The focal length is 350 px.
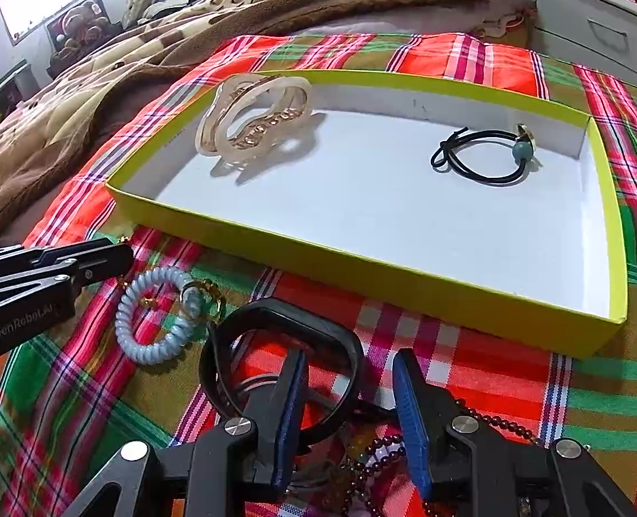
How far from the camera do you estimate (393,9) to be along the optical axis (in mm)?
503

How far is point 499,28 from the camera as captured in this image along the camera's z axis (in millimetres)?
633

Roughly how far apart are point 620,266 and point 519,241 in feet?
0.185

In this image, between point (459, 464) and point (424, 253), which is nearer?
point (459, 464)

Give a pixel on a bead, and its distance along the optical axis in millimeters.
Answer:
(522, 150), 172 millimeters

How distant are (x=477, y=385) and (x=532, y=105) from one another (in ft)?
0.571

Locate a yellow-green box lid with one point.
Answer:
(378, 263)

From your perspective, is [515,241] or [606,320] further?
[515,241]

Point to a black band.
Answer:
[282,340]

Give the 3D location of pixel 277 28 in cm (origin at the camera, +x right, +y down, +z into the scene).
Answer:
(-7.6, -38.5, 48.9)

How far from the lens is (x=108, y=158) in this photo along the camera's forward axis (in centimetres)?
29.1

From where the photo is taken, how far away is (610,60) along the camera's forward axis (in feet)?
1.582

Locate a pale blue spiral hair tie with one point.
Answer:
(152,318)

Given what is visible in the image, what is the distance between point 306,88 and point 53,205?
0.265 m

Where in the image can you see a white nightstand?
[610,34]

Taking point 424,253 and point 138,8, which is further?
point 138,8

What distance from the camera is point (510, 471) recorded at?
5.5cm

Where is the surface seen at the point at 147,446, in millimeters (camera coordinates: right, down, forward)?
(-42, 44, 67)

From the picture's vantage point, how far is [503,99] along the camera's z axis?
18.3cm

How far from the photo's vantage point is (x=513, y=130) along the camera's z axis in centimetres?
19.1

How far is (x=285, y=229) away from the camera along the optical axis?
18.0cm

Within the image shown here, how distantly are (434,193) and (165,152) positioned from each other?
0.623ft
